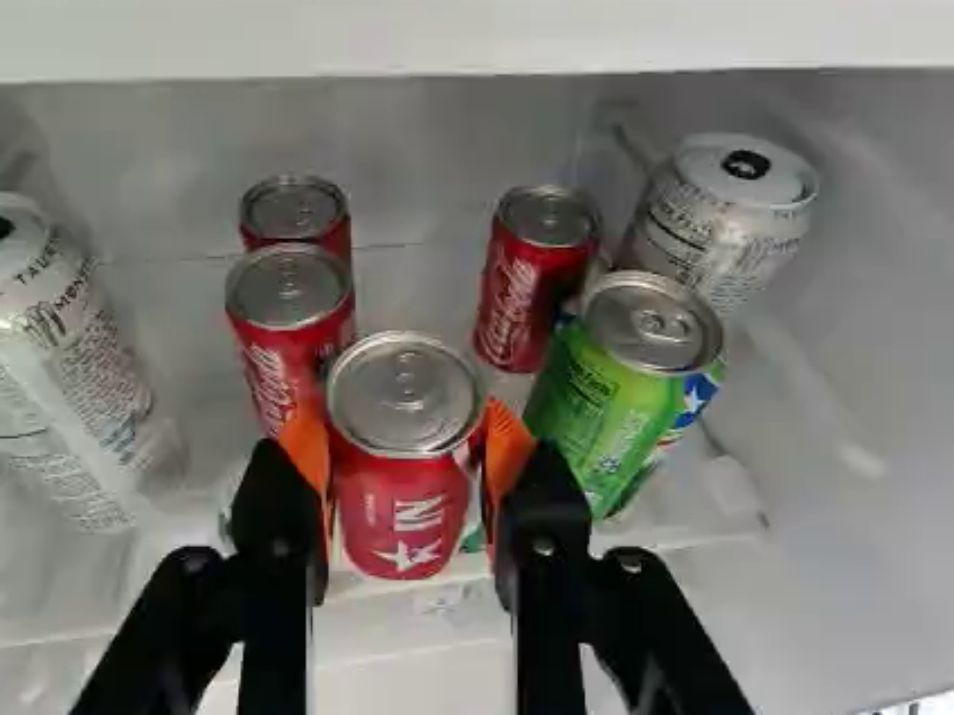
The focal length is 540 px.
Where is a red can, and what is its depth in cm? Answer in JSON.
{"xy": [403, 502], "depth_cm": 15.7}
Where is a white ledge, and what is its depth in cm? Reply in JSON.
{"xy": [388, 14], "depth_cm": 7.7}
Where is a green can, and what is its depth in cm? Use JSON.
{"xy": [622, 390], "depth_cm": 19.7}
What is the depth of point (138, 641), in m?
0.105
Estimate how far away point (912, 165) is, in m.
0.186
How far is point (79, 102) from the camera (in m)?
0.333
